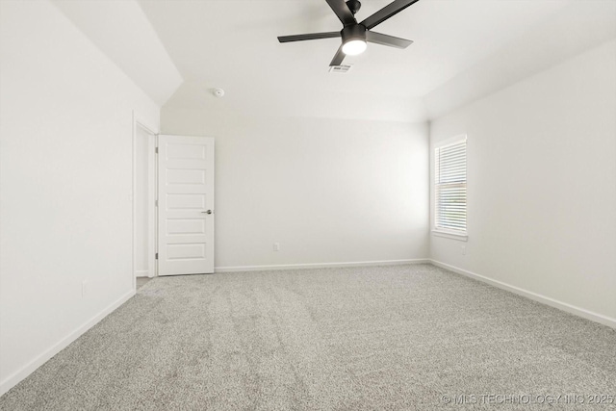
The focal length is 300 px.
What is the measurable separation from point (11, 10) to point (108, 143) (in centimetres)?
131

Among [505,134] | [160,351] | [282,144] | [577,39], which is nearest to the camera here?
[160,351]

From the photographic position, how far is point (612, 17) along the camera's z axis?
244cm

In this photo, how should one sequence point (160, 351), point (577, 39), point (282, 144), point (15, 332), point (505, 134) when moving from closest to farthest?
point (15, 332) < point (160, 351) < point (577, 39) < point (505, 134) < point (282, 144)

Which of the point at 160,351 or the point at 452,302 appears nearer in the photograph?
the point at 160,351

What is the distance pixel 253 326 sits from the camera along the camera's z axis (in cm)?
267

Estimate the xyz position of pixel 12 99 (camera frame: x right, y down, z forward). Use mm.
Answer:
(-1769, -633, 1823)

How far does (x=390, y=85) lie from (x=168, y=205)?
3.65m

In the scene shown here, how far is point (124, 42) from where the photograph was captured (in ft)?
9.30

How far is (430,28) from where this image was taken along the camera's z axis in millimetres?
2902

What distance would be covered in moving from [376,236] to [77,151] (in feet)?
13.8

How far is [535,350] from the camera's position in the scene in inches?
87.0

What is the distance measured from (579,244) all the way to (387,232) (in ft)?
8.67

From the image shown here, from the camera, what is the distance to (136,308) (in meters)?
3.13

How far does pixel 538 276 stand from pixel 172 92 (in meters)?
5.06

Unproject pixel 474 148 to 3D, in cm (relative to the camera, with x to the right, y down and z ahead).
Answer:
(232, -79, 425)

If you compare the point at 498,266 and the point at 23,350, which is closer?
the point at 23,350

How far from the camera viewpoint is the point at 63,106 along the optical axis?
2295 millimetres

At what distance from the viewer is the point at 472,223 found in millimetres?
4336

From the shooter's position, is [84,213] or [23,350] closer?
[23,350]

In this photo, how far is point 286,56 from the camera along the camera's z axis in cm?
347

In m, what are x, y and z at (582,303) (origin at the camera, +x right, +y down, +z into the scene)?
(2.59, 0.92, 2.87)

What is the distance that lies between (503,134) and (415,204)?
1.87 m
